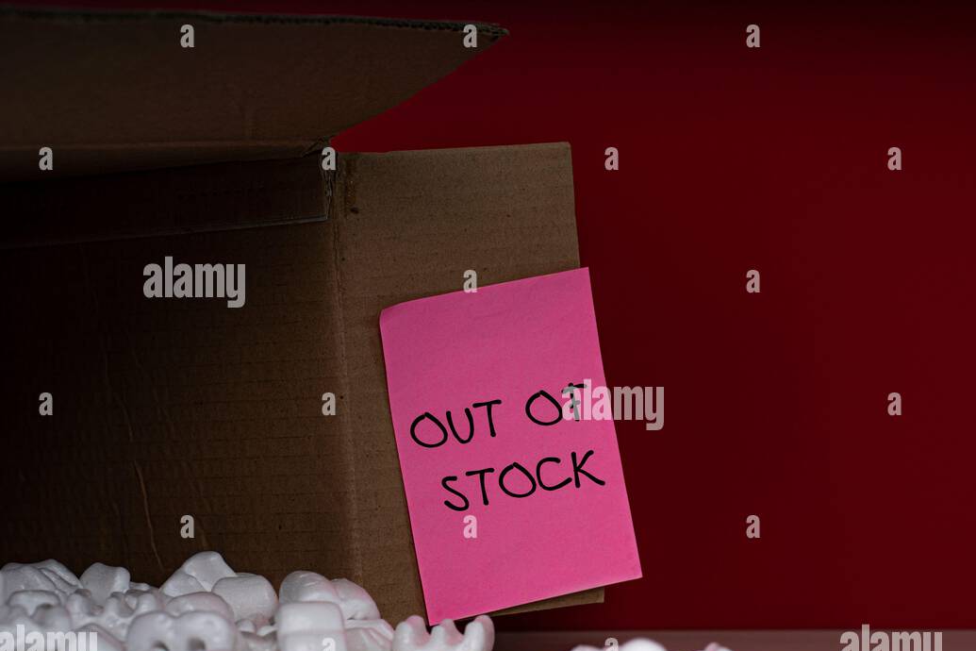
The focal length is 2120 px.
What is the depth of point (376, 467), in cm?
55.0
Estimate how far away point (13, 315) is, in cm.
57.7
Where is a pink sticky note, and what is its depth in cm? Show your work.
Position in the image: (548, 453)
Edge pixels: (482, 289), (528, 600)
Size in the image = sqrt((528 - 482)**2 + (600 - 289)**2) = 314 px
Physical size ~ 8.1 cm
Distance from the camera = focal length * physical size / size in the image = 2120 * 8.1 / 314 = 54.7 cm
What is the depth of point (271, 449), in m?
0.552
